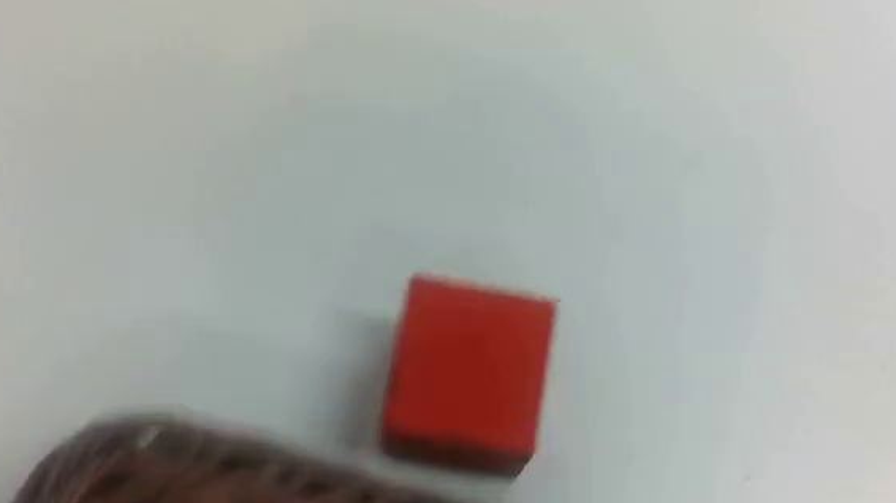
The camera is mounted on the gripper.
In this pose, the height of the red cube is 51mm.
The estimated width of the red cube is 45mm.
